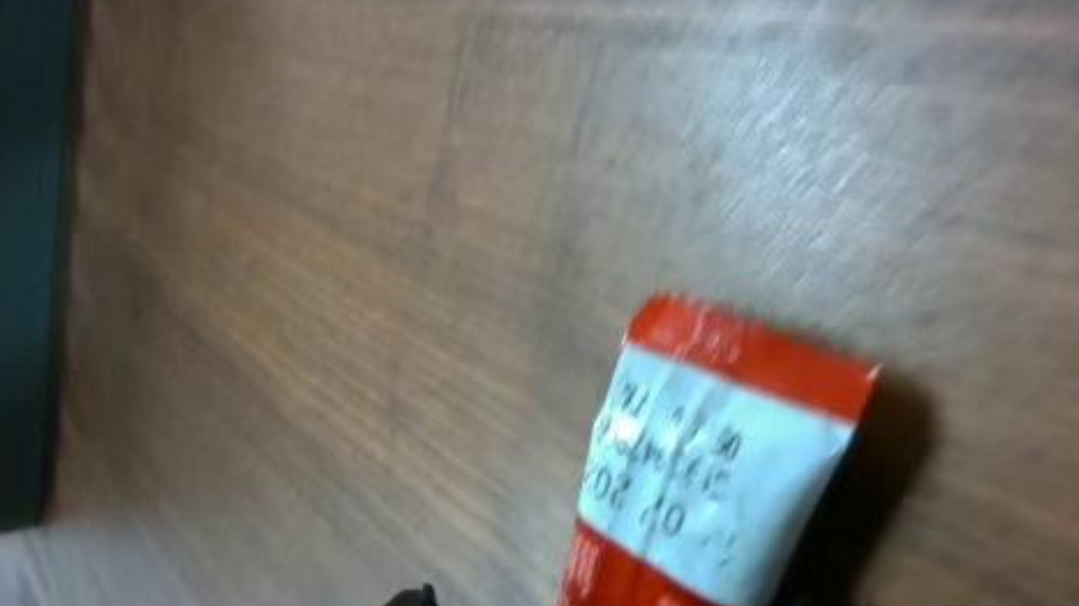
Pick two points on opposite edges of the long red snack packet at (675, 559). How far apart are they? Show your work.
Actual span ~ 2.8 cm
Endpoints: (576, 524), (772, 594)
Span in the image = sqrt((772 - 576)**2 + (594 - 524)**2) = 208 px
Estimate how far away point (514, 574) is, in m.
0.13
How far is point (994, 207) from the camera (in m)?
0.08
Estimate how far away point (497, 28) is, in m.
0.13
